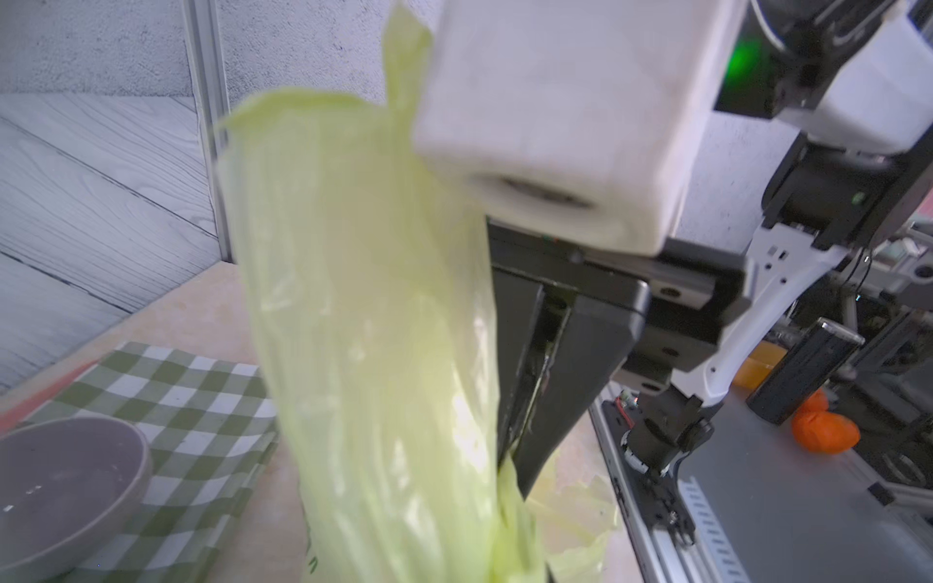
<question>Find: distance between gripper tips and the green checked cloth near (x=187, y=399). Measure in cm.</question>
<answer>The distance separating the green checked cloth near (x=187, y=399) from the fingertips is 41.9 centimeters.</answer>
